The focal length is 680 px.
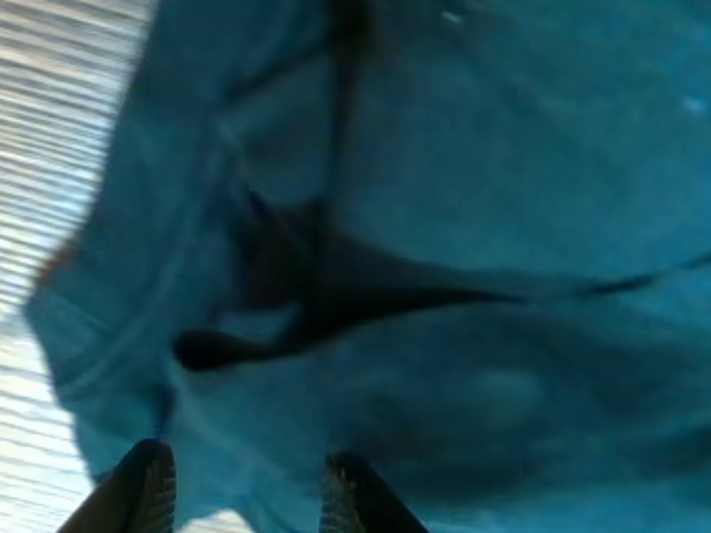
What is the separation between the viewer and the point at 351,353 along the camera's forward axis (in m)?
0.12

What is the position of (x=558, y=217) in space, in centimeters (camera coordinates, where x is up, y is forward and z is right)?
(0.8, 11.3, 3.1)

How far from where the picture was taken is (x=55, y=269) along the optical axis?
14.5 cm

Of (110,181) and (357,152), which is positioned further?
(110,181)

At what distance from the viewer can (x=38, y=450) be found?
0.18 metres

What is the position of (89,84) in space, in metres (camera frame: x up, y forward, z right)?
(0.034, 0.120, -0.049)

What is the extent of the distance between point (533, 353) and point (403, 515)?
5.6cm

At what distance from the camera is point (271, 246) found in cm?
13.0

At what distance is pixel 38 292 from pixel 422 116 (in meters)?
0.10

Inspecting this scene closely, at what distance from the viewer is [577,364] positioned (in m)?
0.12

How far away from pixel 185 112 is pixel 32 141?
0.03 m

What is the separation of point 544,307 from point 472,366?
16mm

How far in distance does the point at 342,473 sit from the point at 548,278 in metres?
0.06

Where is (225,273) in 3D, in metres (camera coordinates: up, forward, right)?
(-0.001, 0.136, -0.026)

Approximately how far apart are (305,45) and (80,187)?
57 millimetres

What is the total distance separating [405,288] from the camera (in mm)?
125

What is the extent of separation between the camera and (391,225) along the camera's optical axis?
0.12 meters

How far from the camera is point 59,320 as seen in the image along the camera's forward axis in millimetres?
147

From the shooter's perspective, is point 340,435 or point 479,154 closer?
point 479,154

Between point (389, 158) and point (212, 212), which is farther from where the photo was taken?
point (212, 212)

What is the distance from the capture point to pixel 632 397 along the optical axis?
0.411 feet
